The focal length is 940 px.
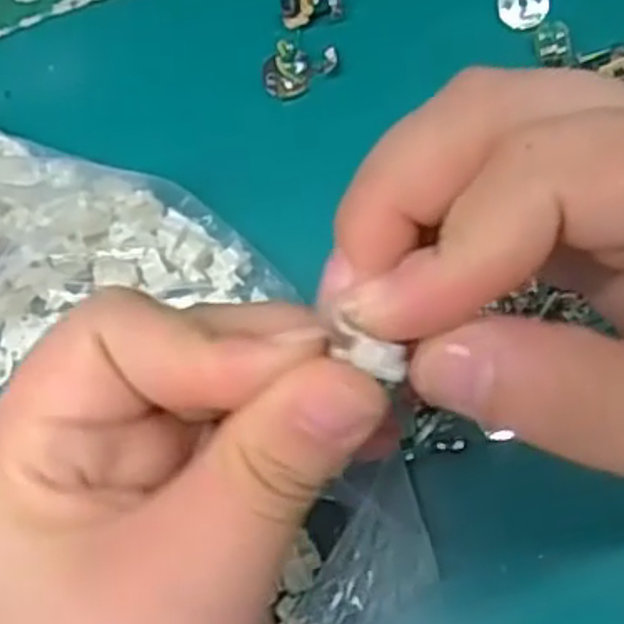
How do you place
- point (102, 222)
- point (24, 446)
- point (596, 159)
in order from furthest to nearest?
point (102, 222)
point (24, 446)
point (596, 159)

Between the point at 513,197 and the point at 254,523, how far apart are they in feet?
0.229

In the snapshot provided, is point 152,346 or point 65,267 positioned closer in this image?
point 152,346

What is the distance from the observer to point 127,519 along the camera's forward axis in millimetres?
161

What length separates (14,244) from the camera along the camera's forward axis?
28.2cm

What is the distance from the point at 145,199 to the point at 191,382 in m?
0.127

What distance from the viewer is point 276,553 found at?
0.537 ft

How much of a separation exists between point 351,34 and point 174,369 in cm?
16.5

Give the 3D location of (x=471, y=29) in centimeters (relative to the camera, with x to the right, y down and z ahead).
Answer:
(4.9, -8.7, 29.2)

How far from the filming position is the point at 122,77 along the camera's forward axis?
300 mm

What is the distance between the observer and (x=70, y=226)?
278mm

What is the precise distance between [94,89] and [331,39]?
0.244 ft

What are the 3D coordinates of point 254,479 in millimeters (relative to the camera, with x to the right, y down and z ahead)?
(-10, 29, 163)

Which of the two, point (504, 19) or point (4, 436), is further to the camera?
point (504, 19)

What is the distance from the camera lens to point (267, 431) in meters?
0.162

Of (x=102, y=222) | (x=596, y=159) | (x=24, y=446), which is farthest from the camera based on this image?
(x=102, y=222)

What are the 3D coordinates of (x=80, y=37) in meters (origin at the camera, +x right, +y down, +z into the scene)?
(-0.071, -0.085, 0.304)

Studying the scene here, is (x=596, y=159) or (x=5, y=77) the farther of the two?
(x=5, y=77)

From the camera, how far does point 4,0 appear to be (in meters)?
0.307

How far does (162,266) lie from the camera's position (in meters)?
0.276

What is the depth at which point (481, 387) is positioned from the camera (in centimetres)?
16.0
